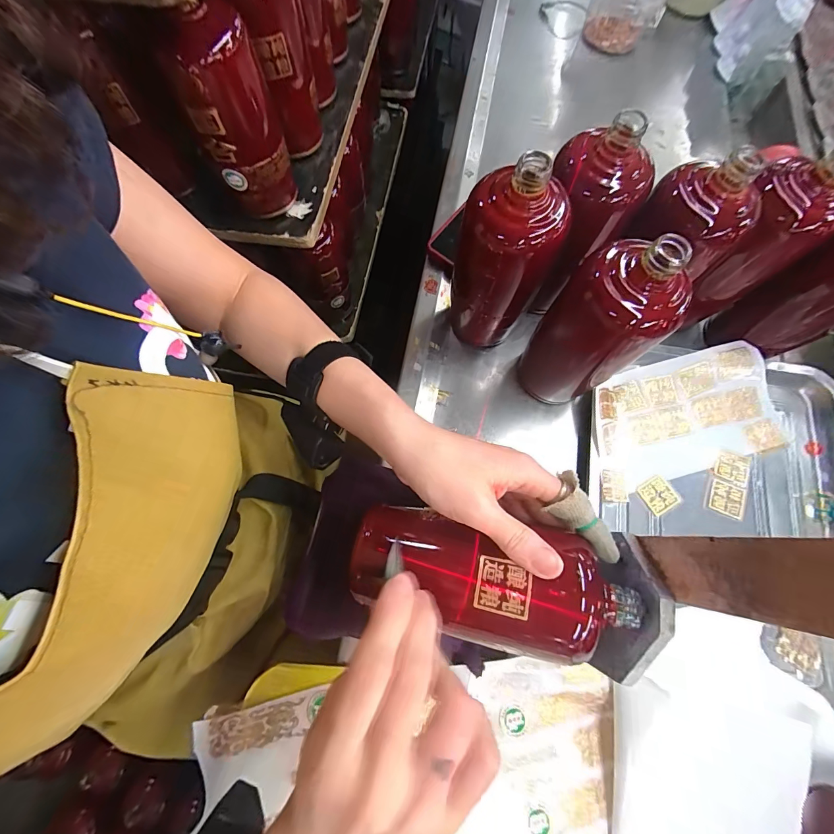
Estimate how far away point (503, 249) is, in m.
0.30
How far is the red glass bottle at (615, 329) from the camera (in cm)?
32.2
